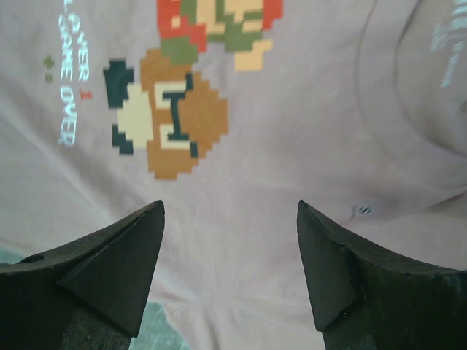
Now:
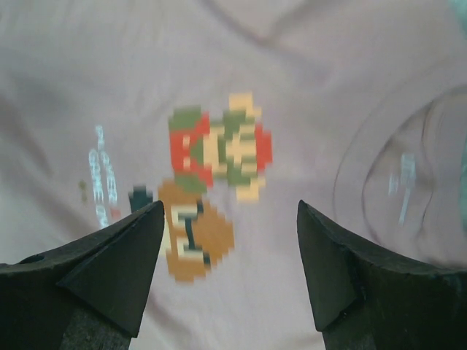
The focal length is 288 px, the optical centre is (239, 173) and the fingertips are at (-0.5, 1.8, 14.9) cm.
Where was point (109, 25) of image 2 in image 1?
out of view
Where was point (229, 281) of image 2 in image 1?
[219, 178]
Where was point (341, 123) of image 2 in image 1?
out of view
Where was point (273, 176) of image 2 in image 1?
[282, 36]
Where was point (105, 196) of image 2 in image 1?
[74, 74]
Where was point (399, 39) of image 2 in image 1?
out of view
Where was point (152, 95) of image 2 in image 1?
out of view
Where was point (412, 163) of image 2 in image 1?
out of view
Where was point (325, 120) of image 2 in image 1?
out of view
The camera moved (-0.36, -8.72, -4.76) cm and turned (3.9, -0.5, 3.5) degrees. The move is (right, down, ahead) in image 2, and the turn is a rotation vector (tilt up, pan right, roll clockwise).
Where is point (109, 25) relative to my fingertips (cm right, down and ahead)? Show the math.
In image 1: out of view, so can't triangulate
Estimated depth ≈ 27.4 cm
Right of the camera ≈ -12.5 cm
Down from the camera ≈ -14.3 cm
From the fingertips = (right, down, depth) - fingertips = (-12.5, -14.3, 27.4) - (-0.5, 1.8, 14.9) = (-12.0, -16.1, 12.5) cm
Between the fingers? no
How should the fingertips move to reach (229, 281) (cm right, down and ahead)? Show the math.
In image 1: (219, 178)
Lens distortion: small
With the camera's turn undone = (219, 178) rotated by (-3.9, 0.5, -3.5) degrees = (222, 199)
Shift in y = 199 - 281 = -82 px
Pixels from centre = 199 - 173 = 26 px
Depth = (focal length * move down - pixels from centre * move ahead) / shift = (288 * (-8.72) - 26 * (-4.76)) / (-82) = (-2511.36 - (-123.76)) / (-82) = -2387.6 / (-82) = 29.1 cm
Right of the camera = (x - centre x) * depth / focal length = (229 - 239) * 29.1 / 288 = -1.0 cm
Down from the camera = (y - centre y) * depth / focal length = (281 - 173) * 29.1 / 288 = 10.9 cm
From the fingertips = (right, down, depth) - fingertips = (-1.0, 10.9, 29.1) - (-0.5, 1.8, 14.9) = (-0.5, 9.1, 14.2) cm
Between the fingers? no
